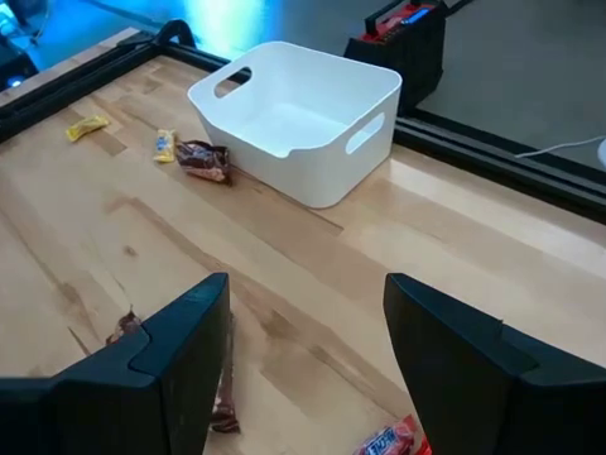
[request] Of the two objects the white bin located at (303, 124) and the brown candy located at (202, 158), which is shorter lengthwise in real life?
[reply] the brown candy
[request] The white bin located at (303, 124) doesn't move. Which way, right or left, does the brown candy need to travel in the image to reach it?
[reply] right
